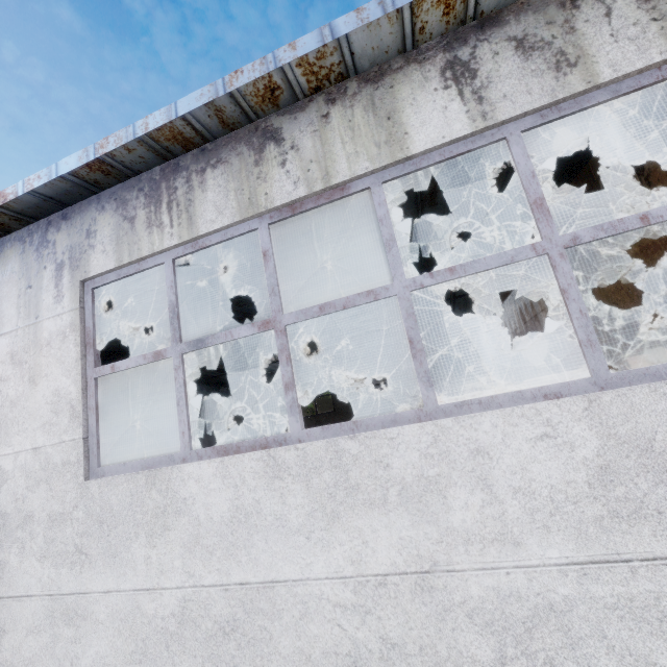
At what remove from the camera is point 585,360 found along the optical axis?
88.4 inches

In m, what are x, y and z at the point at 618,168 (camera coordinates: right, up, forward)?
(4.33, 2.51, 5.07)

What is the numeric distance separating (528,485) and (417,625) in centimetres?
120

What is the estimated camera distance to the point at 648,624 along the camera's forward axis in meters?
1.88

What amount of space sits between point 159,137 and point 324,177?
170 cm

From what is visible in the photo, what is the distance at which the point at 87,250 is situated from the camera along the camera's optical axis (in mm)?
3721

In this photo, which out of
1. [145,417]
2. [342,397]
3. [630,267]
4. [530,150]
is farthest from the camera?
[342,397]

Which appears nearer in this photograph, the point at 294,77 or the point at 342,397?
the point at 294,77

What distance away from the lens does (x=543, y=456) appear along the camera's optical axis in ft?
7.07

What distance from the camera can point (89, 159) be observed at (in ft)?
10.9

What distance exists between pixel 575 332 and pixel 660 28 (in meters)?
2.23

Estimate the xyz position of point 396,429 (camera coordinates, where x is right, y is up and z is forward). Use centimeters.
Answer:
(46, -71, 245)

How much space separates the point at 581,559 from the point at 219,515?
2.56 m

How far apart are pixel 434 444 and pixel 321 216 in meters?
4.17

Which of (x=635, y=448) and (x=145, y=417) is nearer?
(x=635, y=448)

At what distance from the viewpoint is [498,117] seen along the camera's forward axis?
8.47 ft

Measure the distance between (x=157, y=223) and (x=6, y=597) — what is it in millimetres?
4008

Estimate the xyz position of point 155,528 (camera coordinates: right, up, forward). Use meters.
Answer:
(-1.55, -1.71, 2.92)

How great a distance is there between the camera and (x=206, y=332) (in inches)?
506

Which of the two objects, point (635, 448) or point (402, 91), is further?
point (402, 91)

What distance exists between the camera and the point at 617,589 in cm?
195

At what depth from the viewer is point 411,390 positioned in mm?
37781

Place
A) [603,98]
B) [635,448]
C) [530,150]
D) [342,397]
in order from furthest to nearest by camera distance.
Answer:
[342,397]
[530,150]
[603,98]
[635,448]
